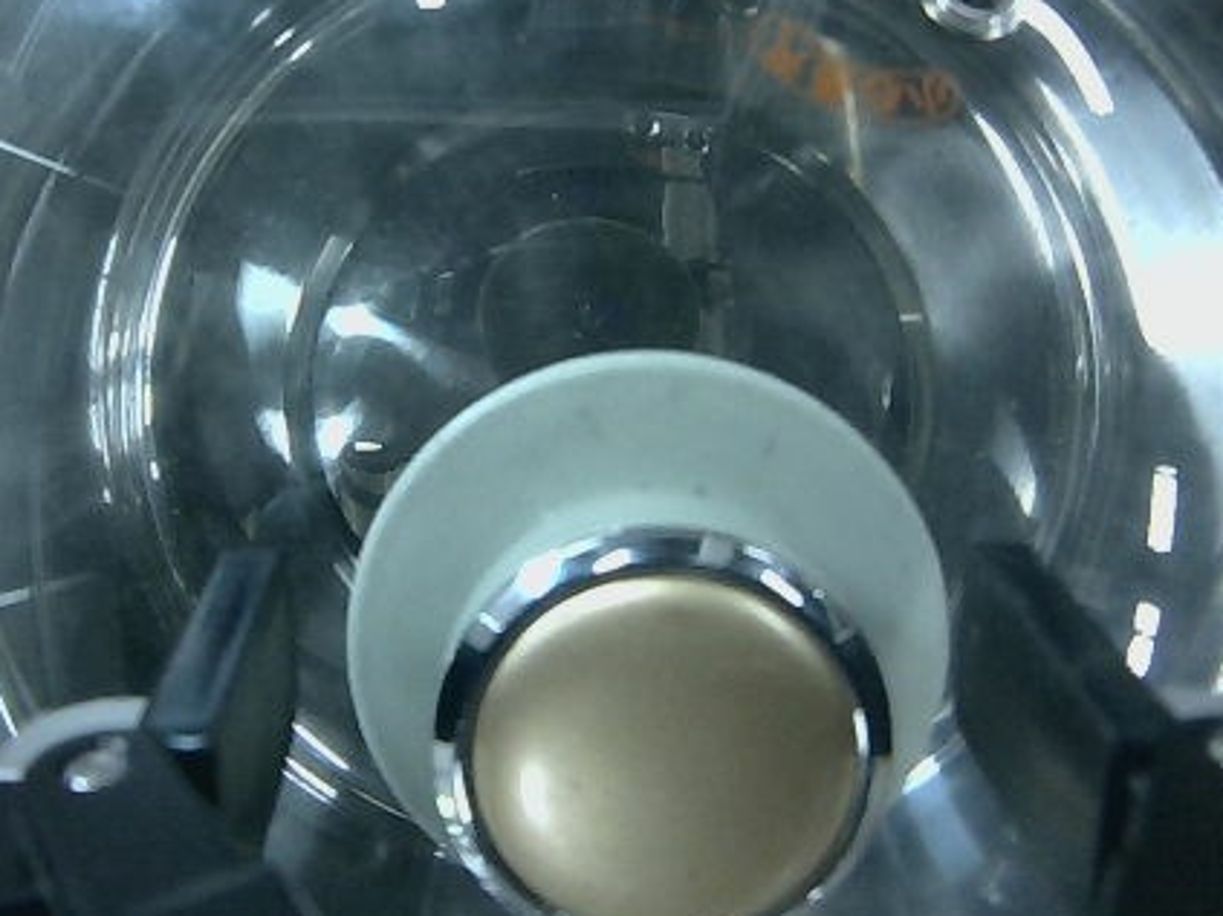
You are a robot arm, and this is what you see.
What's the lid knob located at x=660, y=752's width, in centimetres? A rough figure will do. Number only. 4
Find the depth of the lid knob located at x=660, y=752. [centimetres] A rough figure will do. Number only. 13
